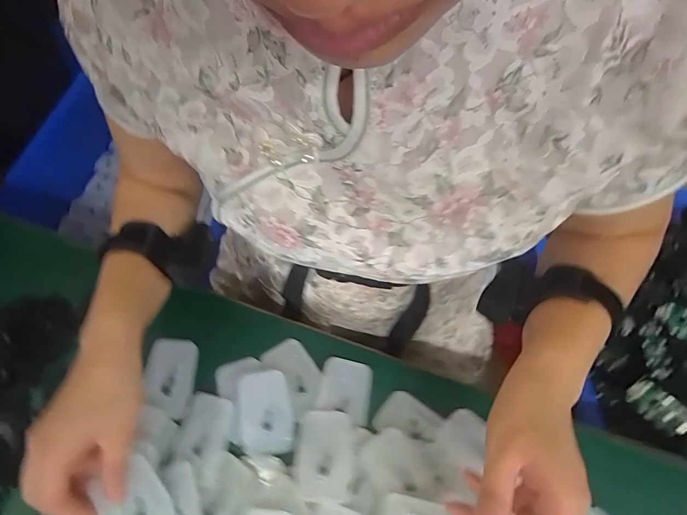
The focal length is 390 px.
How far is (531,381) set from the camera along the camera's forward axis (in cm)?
27.2

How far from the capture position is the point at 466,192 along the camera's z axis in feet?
0.732

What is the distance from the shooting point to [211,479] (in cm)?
32.1

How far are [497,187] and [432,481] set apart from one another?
0.256 metres

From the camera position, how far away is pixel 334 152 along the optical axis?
22.2 cm

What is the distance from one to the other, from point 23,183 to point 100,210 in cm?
13.5

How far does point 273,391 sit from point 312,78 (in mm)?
274

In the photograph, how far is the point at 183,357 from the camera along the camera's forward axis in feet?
1.210

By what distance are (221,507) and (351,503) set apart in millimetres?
106

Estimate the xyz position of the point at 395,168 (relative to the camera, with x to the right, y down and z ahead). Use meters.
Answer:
(0.028, -0.049, 0.215)

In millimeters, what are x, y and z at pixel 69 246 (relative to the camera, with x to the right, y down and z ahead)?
(-500, -21, 677)

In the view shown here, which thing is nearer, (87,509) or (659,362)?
(87,509)

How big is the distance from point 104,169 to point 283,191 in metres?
0.702

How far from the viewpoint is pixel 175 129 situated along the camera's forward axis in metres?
0.255

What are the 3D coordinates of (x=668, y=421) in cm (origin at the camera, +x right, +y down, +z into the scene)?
(38.2, 19.4, 47.8)

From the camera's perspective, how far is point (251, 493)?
318 millimetres

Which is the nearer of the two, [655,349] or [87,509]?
[87,509]

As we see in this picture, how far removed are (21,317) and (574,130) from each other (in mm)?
480

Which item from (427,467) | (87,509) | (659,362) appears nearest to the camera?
(87,509)

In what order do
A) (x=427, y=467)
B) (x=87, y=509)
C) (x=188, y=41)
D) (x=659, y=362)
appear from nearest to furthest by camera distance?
(x=188, y=41), (x=87, y=509), (x=427, y=467), (x=659, y=362)

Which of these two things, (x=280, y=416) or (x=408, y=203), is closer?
(x=408, y=203)

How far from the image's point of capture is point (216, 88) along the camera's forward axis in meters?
0.214

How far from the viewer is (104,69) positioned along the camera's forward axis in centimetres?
24.1
